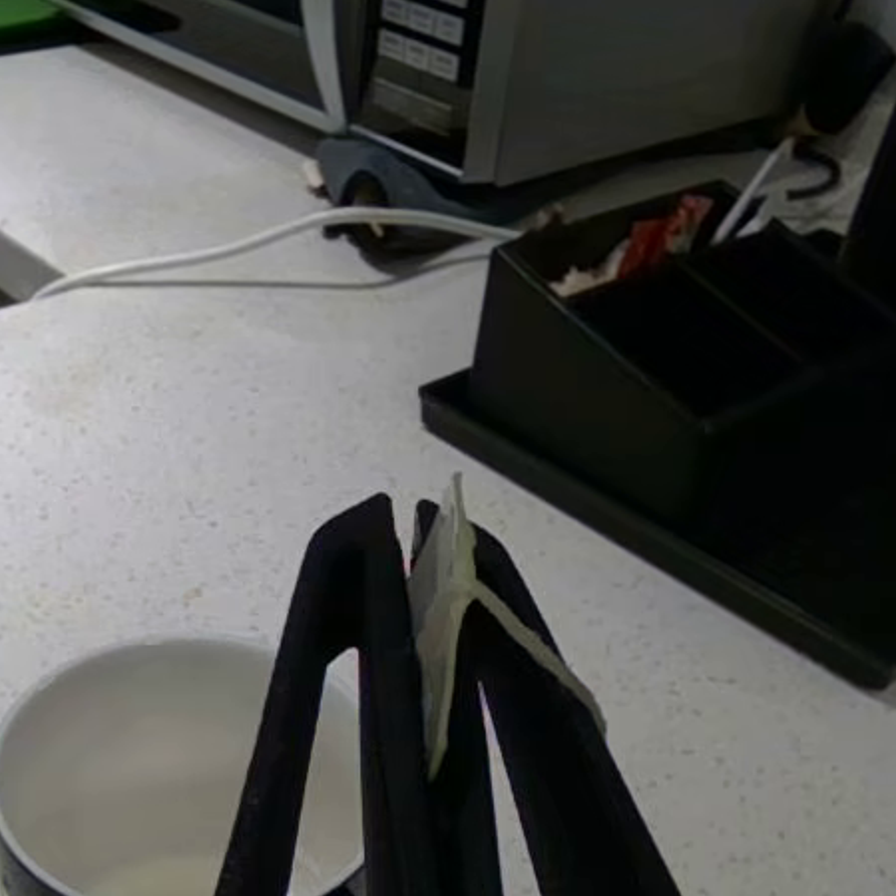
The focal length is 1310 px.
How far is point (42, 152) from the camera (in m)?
0.852
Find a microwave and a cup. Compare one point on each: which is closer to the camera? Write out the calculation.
Microwave: pixel (530, 0), depth ~ 70.1 cm
Cup: pixel (134, 819), depth ~ 34.8 cm
Depths: 34.8 < 70.1
Closer to the camera: cup
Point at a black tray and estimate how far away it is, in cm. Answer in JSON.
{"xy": [869, 538], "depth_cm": 54.5}
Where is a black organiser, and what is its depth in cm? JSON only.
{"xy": [652, 339], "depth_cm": 55.6}
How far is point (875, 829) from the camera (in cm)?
42.6
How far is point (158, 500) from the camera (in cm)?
54.2
